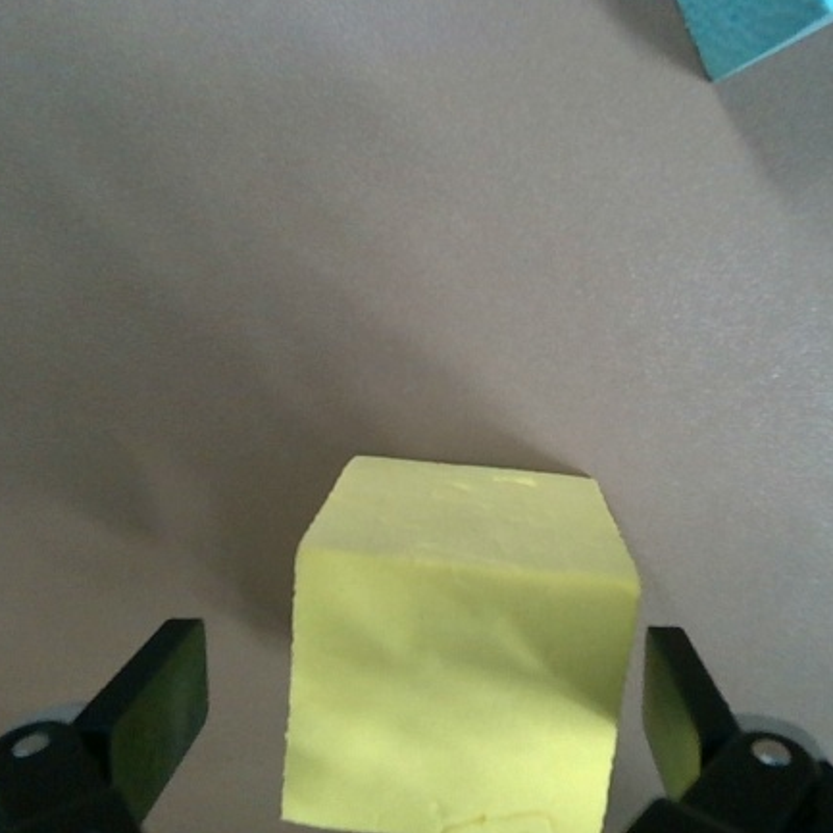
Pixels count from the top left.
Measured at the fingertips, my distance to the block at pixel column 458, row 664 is 34 mm.
